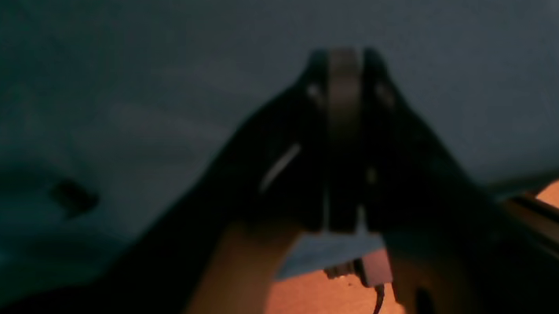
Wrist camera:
Measured from the camera, point (171,155) is 20.0 cm away.
The difference in camera distance, point (367,312) minus point (24,217), is 82.3 cm.
Point (74,32) lies at roughly 19.4 cm from the camera.
The z-distance from the camera to point (546,20) is 17.9 cm.
In camera coordinates, point (44,10) has a depth of 19.3 cm.
A string stretched from point (74,32) to point (217,128) would measure 7.3 cm.
